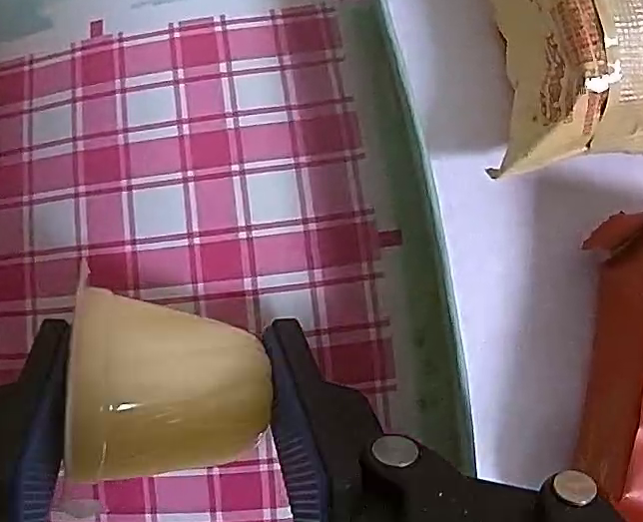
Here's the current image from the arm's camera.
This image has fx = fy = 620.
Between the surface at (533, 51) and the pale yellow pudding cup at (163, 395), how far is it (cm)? 10
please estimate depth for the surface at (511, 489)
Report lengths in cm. 8
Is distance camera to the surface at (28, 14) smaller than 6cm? nope
